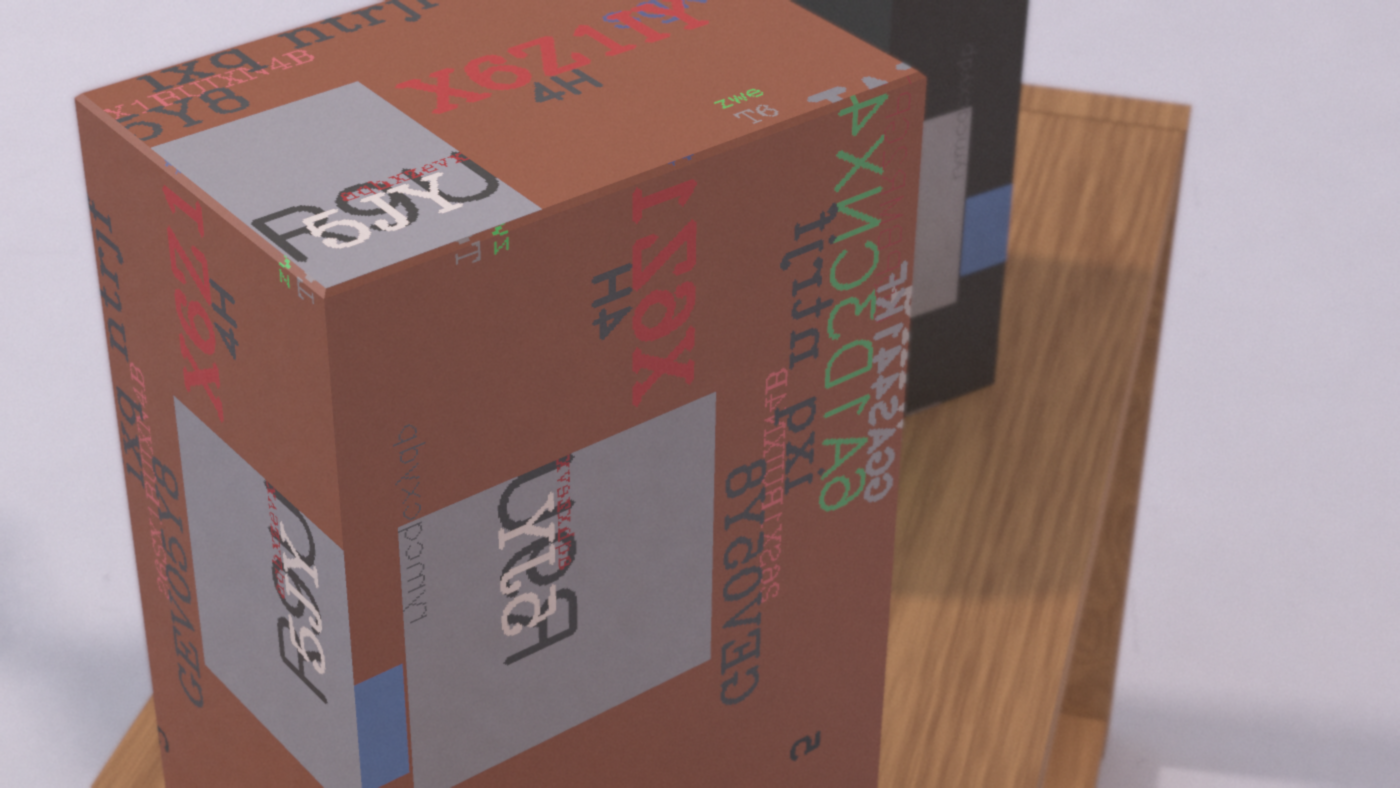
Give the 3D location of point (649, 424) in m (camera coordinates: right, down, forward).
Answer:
(-0.007, 0.004, 0.347)

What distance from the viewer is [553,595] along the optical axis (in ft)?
1.151

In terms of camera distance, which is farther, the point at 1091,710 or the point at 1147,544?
the point at 1147,544

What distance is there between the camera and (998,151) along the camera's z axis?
55.9 centimetres

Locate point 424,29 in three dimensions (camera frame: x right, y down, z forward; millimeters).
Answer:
(-37, -50, 359)

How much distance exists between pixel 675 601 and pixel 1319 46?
936 mm

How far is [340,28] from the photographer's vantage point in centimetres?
35.9

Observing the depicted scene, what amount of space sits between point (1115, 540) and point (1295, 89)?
19.10 inches

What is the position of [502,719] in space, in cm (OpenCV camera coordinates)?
(-2.7, 4.4, 35.6)

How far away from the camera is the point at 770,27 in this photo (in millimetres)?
361

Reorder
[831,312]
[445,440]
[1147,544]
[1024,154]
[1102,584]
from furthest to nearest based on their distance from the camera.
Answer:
[1147,544] > [1102,584] > [1024,154] > [831,312] > [445,440]

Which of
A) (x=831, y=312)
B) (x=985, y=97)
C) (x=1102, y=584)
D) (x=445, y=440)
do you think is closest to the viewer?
(x=445, y=440)

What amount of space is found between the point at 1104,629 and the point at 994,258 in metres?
0.247

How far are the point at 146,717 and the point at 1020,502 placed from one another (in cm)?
18.7

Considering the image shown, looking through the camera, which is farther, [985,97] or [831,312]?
[985,97]

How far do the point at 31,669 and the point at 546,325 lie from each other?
566 millimetres

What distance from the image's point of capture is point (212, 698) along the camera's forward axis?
1.242ft

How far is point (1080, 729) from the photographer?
80.9cm

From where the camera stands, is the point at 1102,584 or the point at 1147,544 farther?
the point at 1147,544

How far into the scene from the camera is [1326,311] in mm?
1041

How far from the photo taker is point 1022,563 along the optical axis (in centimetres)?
54.1

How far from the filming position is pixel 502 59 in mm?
352
